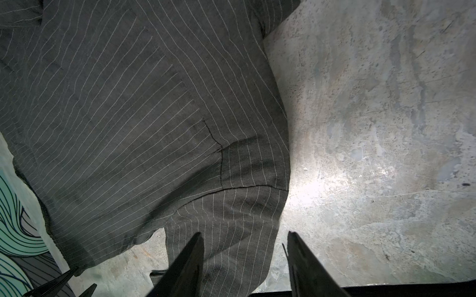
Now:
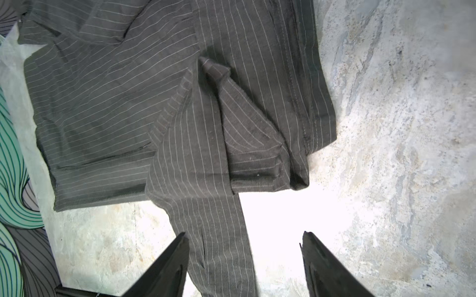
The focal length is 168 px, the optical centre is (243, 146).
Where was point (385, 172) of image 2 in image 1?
[370, 44]
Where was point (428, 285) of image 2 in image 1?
[465, 184]
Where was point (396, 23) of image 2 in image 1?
out of view
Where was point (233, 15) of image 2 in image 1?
out of view
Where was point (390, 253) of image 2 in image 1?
[402, 156]
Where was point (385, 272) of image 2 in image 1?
[402, 185]
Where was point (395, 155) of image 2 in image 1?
[377, 11]
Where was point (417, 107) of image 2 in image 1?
out of view
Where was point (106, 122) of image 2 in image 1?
[64, 122]
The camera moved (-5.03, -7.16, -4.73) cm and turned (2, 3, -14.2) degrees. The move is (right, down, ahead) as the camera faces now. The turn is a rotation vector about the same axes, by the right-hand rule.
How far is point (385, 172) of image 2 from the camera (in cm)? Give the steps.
Same point in image 1: (370, 44)
Lens distortion: small, but non-square pixels can throw off triangulation
Depth by eye ~ 18.3 cm
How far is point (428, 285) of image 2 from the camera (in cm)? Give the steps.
Same point in image 1: (465, 184)
Lens distortion: small, but non-square pixels can throw off triangulation
Depth by eye ~ 18.2 cm
